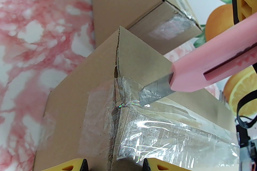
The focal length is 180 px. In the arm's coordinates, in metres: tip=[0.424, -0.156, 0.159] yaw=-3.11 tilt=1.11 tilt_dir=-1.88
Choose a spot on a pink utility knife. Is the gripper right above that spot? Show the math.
Pink utility knife: at (216, 64)
Spot straight below the gripper: (105, 160)
Offset right in the image ~ 0.007 m
Offset up in the image ~ 0.029 m
Image right, in the arm's axes = (cos(yaw), sin(yaw)) = (cos(-3.11), sin(-3.11)) = (-1.000, -0.032)
Image up, in the arm's axes = (-sin(yaw), cos(yaw)) = (0.032, -1.000)
Move = offset right * image right + offset up * image up = 0.007 * (-1.000, -0.032) + 0.029 * (0.032, -1.000) = (-0.006, -0.029) m
Target = tip + move = (0.424, -0.156) + (-0.006, -0.029) = (0.418, -0.185) m
Length of the move = sqrt((-0.006)**2 + (-0.029)**2) = 0.030 m
Lined up (within 0.02 m)? 0.030 >= 0.02, so no
